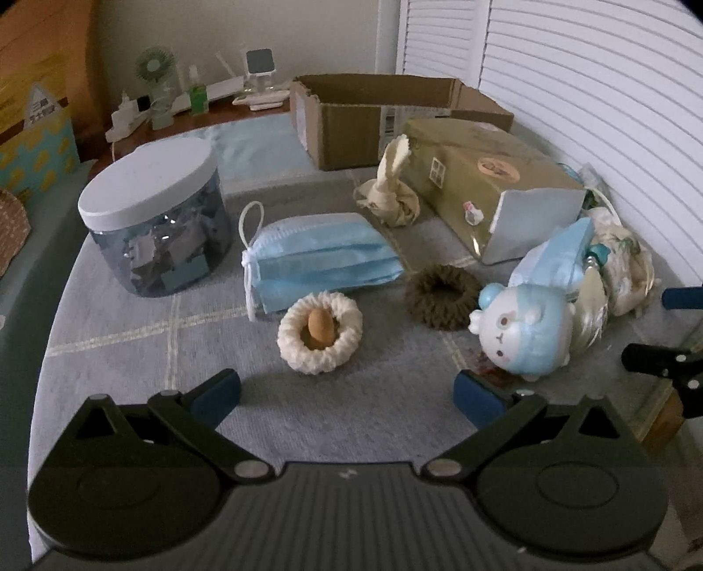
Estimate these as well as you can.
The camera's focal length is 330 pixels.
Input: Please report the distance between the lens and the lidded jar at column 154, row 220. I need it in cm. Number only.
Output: 15.4
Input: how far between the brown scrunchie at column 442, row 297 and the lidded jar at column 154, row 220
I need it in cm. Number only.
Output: 16.7
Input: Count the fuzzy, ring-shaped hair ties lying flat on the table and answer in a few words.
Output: Two hair ties
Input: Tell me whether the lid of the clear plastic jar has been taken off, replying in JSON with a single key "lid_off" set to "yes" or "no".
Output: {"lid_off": "no"}
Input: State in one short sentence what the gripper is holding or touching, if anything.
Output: The gripper is open and isn't holding or touching anything.
